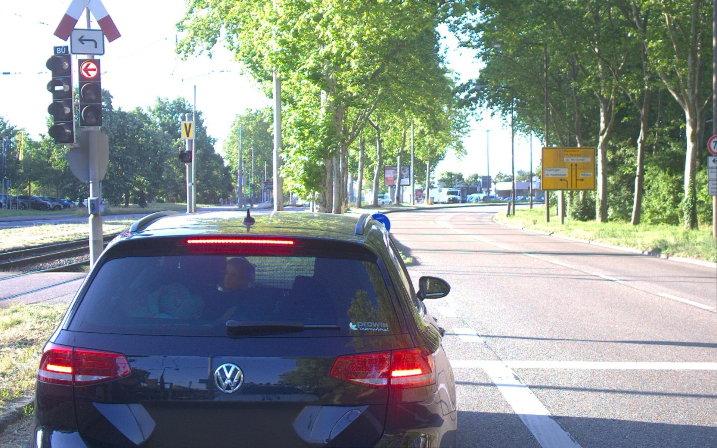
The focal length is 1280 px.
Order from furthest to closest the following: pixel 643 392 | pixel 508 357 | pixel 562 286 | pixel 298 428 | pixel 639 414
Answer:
pixel 562 286, pixel 508 357, pixel 643 392, pixel 639 414, pixel 298 428

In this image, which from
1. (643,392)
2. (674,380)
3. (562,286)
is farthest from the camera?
(562,286)

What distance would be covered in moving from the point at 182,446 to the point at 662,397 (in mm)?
6246

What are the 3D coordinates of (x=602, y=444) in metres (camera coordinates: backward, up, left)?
(-8.14, -1.42, -1.57)

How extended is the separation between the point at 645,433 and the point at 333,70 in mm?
33494

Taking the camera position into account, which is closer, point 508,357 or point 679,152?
point 508,357

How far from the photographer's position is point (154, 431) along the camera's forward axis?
4.84 metres

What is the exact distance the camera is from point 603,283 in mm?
24214

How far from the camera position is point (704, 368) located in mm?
11839

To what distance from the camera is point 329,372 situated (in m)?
4.85

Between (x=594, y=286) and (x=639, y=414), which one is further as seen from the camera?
(x=594, y=286)

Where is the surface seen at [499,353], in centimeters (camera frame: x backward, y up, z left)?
(-1270, -132, -143)

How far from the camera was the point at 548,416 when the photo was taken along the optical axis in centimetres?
916

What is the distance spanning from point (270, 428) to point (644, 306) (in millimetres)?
14715

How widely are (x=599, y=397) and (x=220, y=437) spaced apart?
19.2 feet

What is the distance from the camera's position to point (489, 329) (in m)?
15.1

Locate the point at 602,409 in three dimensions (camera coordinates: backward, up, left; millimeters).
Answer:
(-9430, -1394, -1818)

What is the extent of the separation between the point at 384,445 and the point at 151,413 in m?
0.87

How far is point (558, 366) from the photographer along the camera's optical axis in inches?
463

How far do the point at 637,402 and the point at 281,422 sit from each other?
5598 mm

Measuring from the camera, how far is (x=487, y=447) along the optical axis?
7987 millimetres

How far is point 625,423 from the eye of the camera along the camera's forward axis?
29.1 ft

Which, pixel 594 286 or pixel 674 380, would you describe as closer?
pixel 674 380
